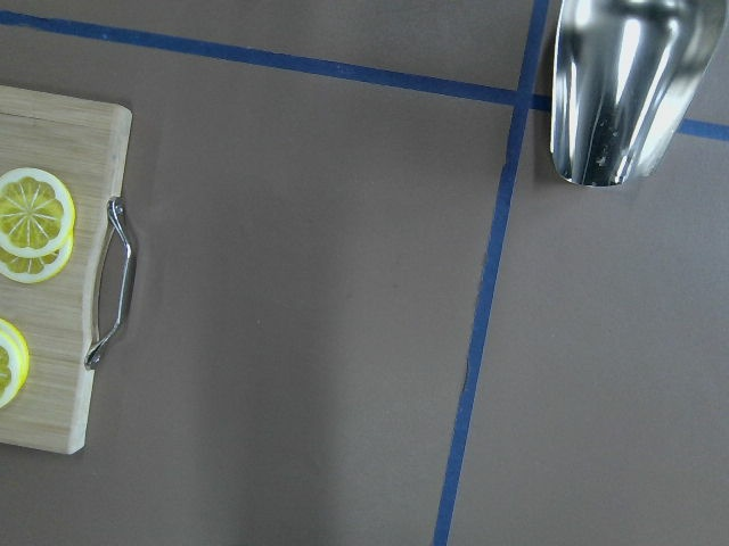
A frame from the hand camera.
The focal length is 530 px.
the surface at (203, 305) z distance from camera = 37 cm
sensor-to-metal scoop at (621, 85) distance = 33 cm
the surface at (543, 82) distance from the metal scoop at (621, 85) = 5 cm
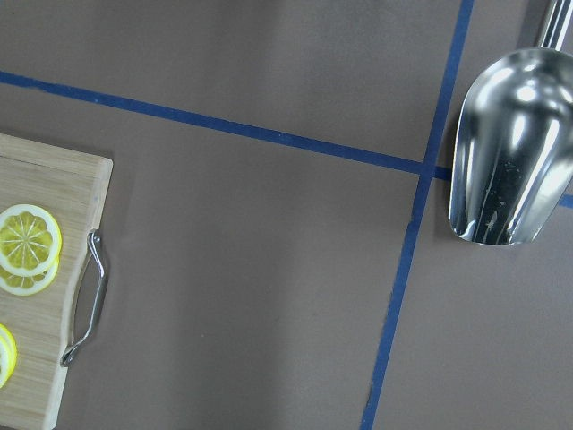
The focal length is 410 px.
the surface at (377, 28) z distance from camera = 34 cm
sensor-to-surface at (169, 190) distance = 36 cm
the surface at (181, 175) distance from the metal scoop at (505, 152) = 26 cm
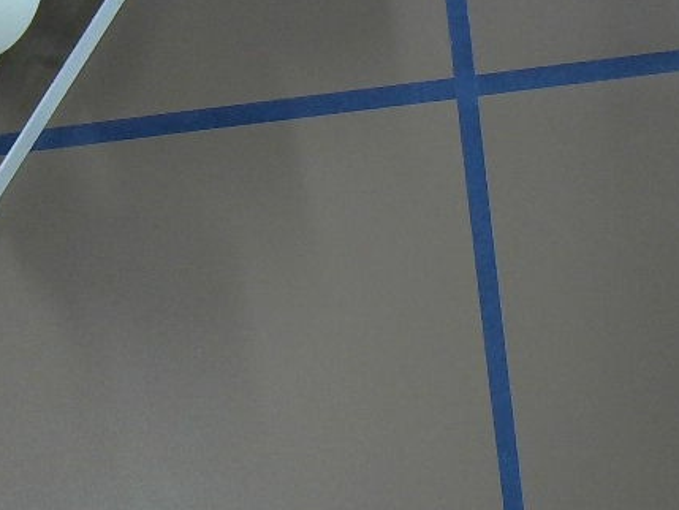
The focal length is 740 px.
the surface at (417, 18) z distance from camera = 35 cm
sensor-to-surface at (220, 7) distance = 35 cm
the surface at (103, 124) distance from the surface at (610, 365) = 27 cm
